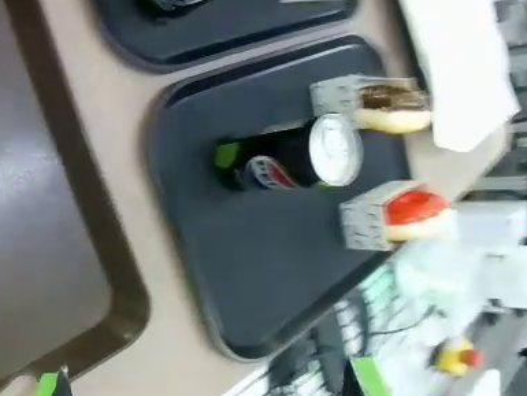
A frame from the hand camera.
Set the gripper width for the soda can at <318, 152>: how wide is it? Answer: 0.046 metres
Along the viewing direction, how far away is the soda can at <318, 152>? Answer: 0.334 metres
